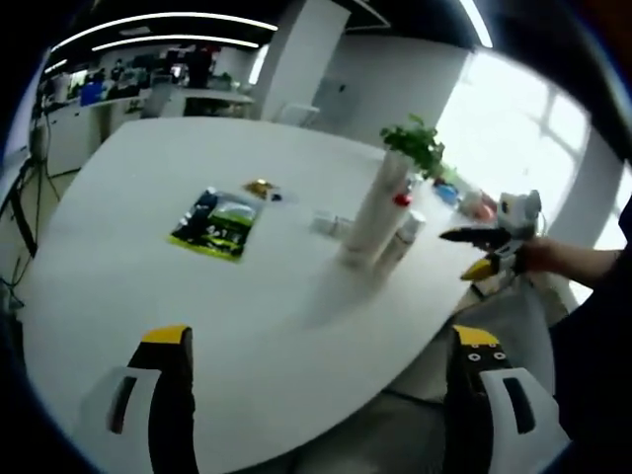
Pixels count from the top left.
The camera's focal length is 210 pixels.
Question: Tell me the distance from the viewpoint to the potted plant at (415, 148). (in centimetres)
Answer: Approximately 87.5 centimetres.

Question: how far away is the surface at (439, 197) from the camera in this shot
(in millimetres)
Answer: Approximately 1072 millimetres.

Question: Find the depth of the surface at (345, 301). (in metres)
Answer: Approximately 0.279 metres.

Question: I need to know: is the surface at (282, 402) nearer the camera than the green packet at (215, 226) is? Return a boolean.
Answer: True

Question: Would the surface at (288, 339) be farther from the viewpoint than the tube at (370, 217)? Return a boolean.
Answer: False

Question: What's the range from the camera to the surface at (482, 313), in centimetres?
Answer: Approximately 26.3 centimetres.

